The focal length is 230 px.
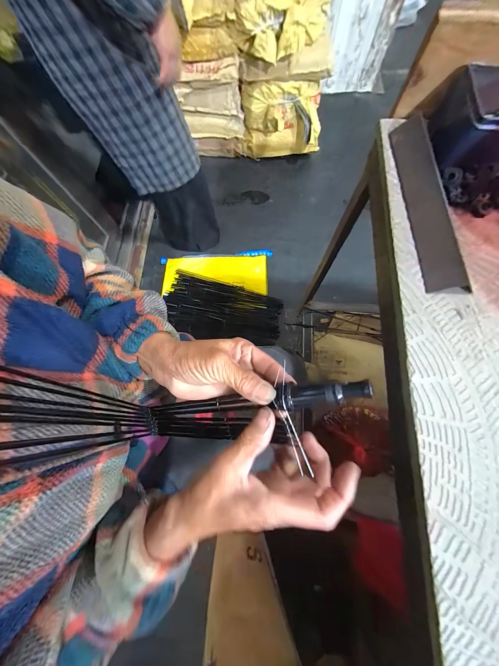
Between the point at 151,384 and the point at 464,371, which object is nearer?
the point at 464,371

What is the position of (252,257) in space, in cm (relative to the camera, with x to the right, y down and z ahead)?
(1.6, -37.4, 114.0)

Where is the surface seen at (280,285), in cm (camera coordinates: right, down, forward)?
(15.5, -24.0, 116.4)

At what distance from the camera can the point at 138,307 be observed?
0.25m

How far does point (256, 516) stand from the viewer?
0.16 metres

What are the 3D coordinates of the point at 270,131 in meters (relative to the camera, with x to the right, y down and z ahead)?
(0.110, -1.076, 1.234)

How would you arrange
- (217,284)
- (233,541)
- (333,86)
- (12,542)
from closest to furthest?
(12,542) → (233,541) → (217,284) → (333,86)

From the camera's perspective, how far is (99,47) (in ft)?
1.53

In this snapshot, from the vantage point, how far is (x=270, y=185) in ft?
4.54

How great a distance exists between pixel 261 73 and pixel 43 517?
1.65 m

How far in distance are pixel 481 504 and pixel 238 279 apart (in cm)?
104.8

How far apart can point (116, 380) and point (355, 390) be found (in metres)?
0.86

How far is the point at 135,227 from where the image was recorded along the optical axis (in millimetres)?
1214

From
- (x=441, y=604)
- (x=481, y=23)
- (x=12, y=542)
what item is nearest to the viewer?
(x=12, y=542)

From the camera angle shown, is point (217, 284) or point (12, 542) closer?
point (12, 542)

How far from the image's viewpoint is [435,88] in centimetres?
29.5

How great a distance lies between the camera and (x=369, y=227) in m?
1.05

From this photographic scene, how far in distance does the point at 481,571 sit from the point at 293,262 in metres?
1.10

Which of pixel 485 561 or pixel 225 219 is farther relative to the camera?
pixel 225 219

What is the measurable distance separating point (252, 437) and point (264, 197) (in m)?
1.49

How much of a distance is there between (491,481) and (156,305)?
1.236ft

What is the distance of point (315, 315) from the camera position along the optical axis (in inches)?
38.05

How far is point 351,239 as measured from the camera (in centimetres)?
112.5
